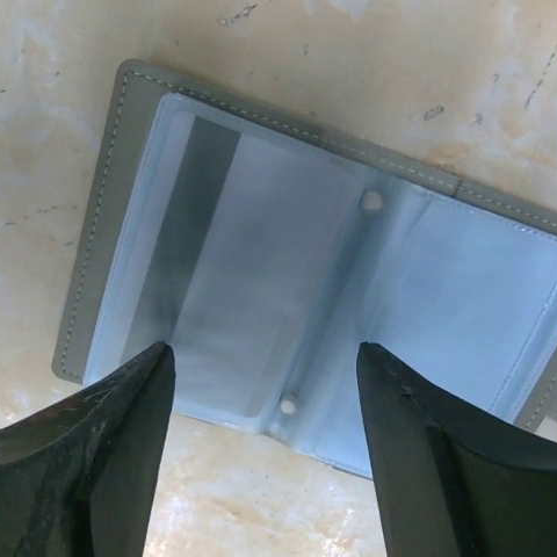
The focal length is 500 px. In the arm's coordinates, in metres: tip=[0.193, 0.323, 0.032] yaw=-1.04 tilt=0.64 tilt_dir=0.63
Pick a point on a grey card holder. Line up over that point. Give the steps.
Grey card holder: pixel (282, 246)
Going straight down, the gripper lands at: (272, 332)
Offset right in the image ≈ 0.003 m
Offset up in the image ≈ 0.028 m
Image right, in the arm's axes = (cos(yaw), sin(yaw)) = (cos(-1.04), sin(-1.04)) = (0.506, -0.862)
Image up, in the arm's axes = (-sin(yaw), cos(yaw)) = (0.862, 0.506)
Move = offset right · image right + offset up · image up = 0.003 · (0.506, -0.862) + 0.028 · (0.862, 0.506) = (0.026, 0.012) m
Goal = tip + move = (0.193, 0.323) + (0.026, 0.012) = (0.219, 0.335) m
Distance to move = √(0.026² + 0.012²) = 0.029 m
Already lined up (within 0.02 m)? 0.029 ≥ 0.02, so no
